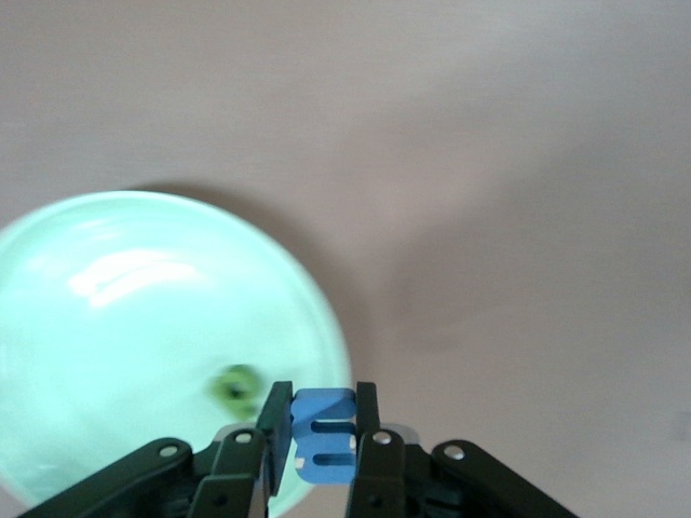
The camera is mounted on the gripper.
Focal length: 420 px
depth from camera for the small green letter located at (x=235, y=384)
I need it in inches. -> 9.1in.
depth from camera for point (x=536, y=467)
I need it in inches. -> 10.2in.
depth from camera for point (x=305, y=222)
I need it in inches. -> 8.7in.
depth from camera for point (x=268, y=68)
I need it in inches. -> 8.0in.
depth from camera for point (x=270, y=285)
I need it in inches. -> 8.7in.
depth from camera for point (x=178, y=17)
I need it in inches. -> 7.8in.
